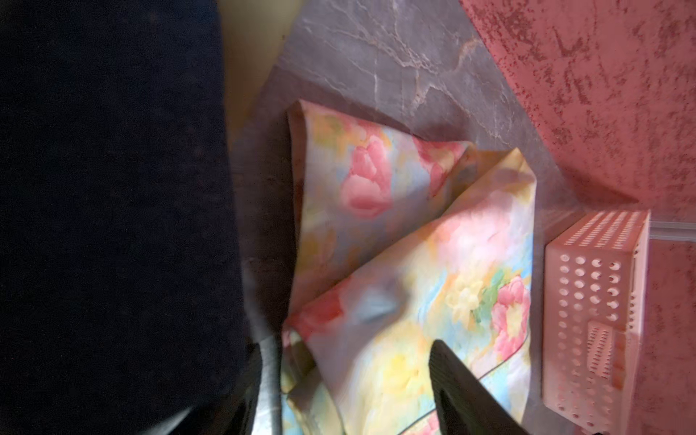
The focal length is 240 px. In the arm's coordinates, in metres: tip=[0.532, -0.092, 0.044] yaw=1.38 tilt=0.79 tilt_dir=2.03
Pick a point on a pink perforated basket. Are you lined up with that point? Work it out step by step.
Pink perforated basket: at (595, 263)
Spot straight below the gripper: (345, 353)
Offset right in the image ≈ 0.367 m
Offset up in the image ≈ -0.011 m (measured parallel to the ground, though from here the point appears above the landing spot)
Image right, in the arm's axes = (cos(yaw), sin(yaw)) = (cos(1.38), sin(1.38)) = (0.190, 0.982)
Image up, in the arm's axes = (-sin(yaw), cos(yaw)) = (-0.982, 0.190)
Move = offset right × image right + offset up × image up = 0.367 × (0.190, 0.982) + (-0.011) × (-0.982, 0.190) = (0.081, 0.358) m
Goal = tip + move = (0.532, -0.092) + (0.081, 0.358) = (0.613, 0.266) m
Distance to move = √(0.081² + 0.358²) = 0.367 m
Lined up (within 0.02 m)? 0.367 ≥ 0.02, so no
